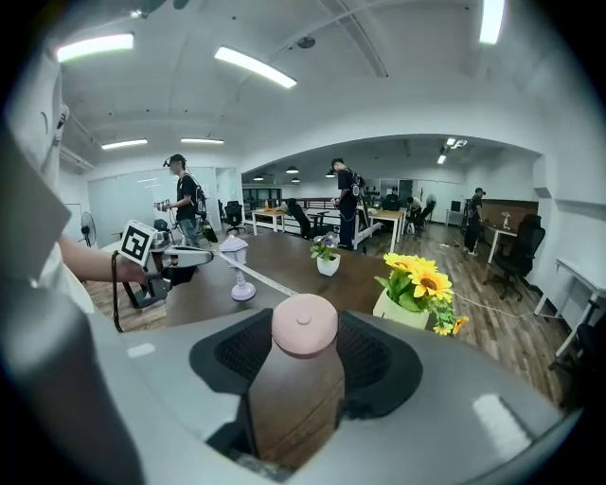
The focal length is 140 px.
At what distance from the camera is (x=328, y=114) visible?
234.0cm

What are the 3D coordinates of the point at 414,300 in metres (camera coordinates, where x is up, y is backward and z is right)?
(-0.113, -0.214, 0.199)

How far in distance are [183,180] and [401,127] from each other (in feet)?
10.689

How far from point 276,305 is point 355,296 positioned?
0.768 ft

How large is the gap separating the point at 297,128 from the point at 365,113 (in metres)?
1.631

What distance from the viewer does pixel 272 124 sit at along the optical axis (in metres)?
3.317

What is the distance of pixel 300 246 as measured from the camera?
0.841 meters

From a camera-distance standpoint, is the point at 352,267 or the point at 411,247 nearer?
the point at 352,267

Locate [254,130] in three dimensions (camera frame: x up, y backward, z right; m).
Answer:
(3.599, -3.841, -1.716)

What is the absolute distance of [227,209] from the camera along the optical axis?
142.88 inches

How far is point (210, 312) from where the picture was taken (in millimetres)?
323

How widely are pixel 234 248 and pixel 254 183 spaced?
18.965 ft

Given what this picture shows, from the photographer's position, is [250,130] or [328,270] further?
[250,130]

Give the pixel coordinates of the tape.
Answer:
(269, 283)

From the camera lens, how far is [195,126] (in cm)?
281.2

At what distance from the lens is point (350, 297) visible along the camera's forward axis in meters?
0.390

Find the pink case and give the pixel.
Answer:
(305,327)

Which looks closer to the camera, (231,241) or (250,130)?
(231,241)

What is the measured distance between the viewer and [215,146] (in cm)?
387.7
